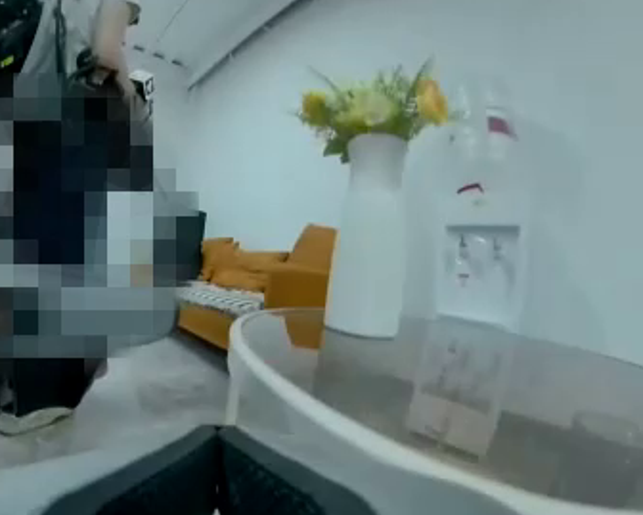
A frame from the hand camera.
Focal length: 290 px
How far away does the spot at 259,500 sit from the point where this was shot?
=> The camera is 0.2 feet from the spot at 259,500.
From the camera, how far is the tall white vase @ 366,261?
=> About 1.1 feet from the camera.
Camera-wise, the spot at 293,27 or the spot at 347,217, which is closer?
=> The closer one is the spot at 347,217.
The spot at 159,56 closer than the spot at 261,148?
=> No
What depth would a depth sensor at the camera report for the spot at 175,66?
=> Depth: 9.3 feet.
